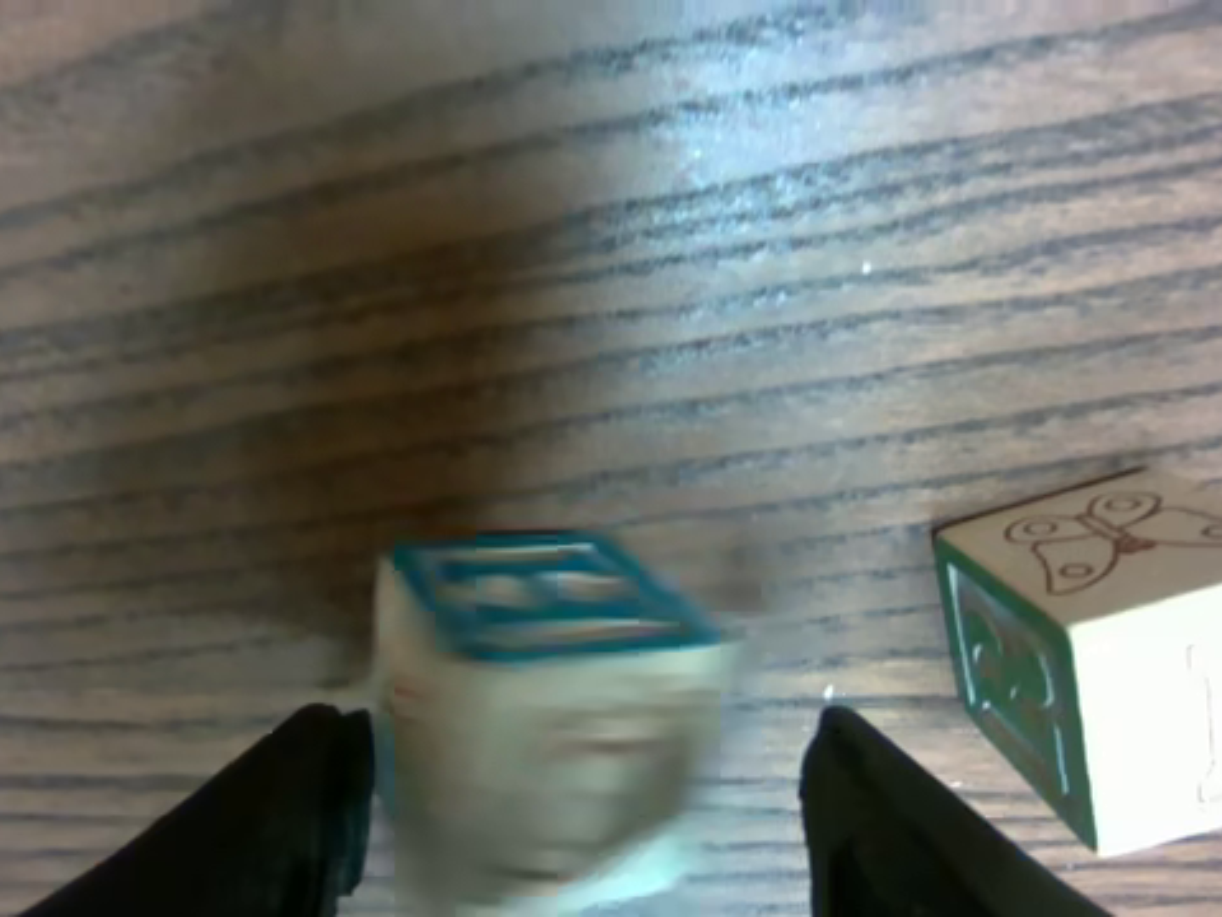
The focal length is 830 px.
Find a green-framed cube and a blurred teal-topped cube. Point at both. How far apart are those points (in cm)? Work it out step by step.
Green-framed cube: pixel (1131, 648), depth ≈ 8.3 cm
Blurred teal-topped cube: pixel (556, 689), depth ≈ 8.5 cm
Offset across the image ≈ 5.8 cm
Depth offset = 8.5 - 8.3 = 0.2 cm
Straight-line distance = sqrt(offset across the image^2 + depth offset^2) = sqrt(5.8^2 + 0.2^2) = 5.8 cm
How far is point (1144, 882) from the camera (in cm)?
12.9
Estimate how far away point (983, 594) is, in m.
0.100
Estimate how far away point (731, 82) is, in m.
0.095
